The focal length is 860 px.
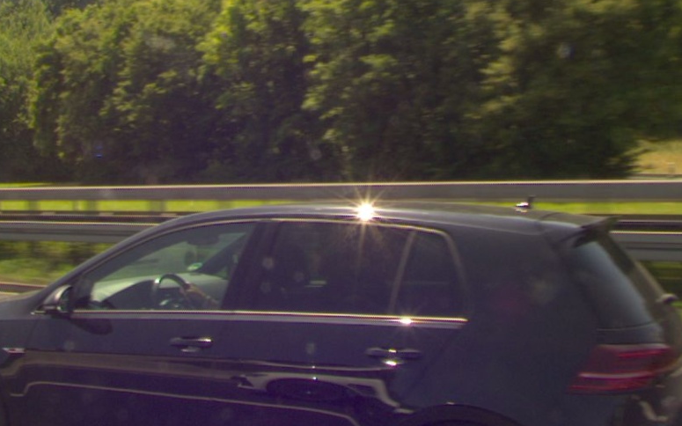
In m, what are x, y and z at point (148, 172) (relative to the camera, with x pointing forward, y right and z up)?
(51.68, -11.75, 2.42)

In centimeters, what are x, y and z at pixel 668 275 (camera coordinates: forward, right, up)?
(308, 109, -20)

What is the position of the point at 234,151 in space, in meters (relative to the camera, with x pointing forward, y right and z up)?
(51.11, -6.39, 3.50)

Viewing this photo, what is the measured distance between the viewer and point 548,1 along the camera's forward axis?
31.9 m

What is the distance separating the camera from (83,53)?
53278 millimetres

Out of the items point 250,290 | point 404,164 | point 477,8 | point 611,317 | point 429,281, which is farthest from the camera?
point 404,164

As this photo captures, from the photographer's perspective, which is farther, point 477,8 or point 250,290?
point 477,8

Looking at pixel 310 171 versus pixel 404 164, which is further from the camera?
pixel 310 171

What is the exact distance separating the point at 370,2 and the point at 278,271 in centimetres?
3707

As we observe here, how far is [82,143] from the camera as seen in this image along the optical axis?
60147 millimetres

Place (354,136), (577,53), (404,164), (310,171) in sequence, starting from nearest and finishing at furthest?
(577,53) → (404,164) → (354,136) → (310,171)

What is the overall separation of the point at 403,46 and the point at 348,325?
3554cm

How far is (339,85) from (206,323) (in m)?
33.8

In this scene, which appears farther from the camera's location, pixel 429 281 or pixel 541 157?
pixel 541 157

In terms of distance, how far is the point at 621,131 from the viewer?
30.6 metres

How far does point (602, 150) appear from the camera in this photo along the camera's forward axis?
32.6m

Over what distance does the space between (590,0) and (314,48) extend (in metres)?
17.6

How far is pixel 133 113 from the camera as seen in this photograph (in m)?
47.9

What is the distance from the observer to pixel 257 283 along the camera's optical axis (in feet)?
12.2

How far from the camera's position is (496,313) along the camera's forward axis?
414 centimetres

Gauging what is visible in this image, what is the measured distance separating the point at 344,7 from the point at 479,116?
9045 mm

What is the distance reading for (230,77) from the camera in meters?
46.7

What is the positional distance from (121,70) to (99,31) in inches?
187
